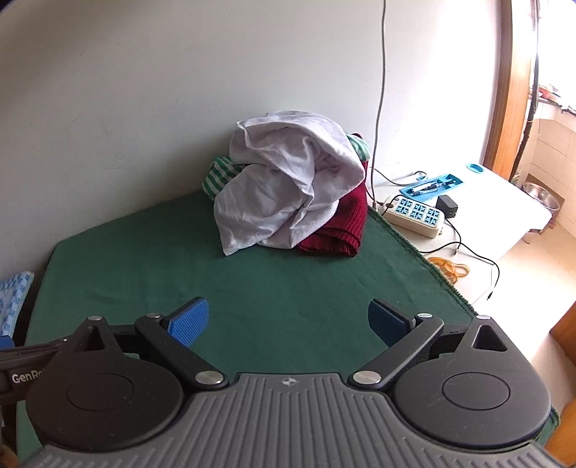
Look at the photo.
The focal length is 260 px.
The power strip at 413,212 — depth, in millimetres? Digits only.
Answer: 630
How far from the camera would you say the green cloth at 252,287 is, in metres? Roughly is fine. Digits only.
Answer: 0.38
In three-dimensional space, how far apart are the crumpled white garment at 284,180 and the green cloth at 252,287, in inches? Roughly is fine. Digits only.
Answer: 7
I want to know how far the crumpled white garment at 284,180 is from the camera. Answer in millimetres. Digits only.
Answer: 415
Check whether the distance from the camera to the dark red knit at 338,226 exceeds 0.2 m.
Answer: yes
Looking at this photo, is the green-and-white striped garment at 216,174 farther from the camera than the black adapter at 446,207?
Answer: no
